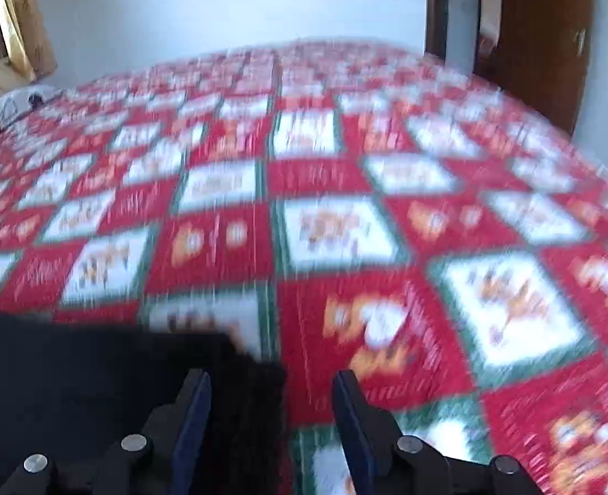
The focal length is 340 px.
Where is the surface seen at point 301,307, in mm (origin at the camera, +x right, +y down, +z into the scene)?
(-1, 36, 202)

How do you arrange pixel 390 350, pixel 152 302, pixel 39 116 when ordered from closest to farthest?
1. pixel 390 350
2. pixel 152 302
3. pixel 39 116

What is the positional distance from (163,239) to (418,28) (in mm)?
2541

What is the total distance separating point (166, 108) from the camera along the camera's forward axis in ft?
2.041

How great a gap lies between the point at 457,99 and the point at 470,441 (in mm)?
685

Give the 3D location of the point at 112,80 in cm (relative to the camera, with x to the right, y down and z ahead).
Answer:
(-73.1, -69.6, 108.8)

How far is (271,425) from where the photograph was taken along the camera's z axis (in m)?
0.143

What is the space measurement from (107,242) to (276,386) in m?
0.222

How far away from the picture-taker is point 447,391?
0.146 meters

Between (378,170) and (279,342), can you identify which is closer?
(279,342)

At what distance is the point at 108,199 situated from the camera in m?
0.348

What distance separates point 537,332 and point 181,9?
7.951 ft

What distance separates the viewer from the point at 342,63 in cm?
86.4

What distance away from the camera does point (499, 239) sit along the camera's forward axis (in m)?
0.237

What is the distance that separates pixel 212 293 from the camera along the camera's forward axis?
216 mm

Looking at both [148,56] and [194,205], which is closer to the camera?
[194,205]

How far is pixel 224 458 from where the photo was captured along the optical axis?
12.7 centimetres

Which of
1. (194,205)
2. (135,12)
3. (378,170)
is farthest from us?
(135,12)

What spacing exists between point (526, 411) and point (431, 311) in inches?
3.18

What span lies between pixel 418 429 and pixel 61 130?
847 mm

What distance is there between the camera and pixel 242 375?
163mm

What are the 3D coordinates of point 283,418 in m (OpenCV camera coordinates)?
(-0.009, 0.081, 0.148)
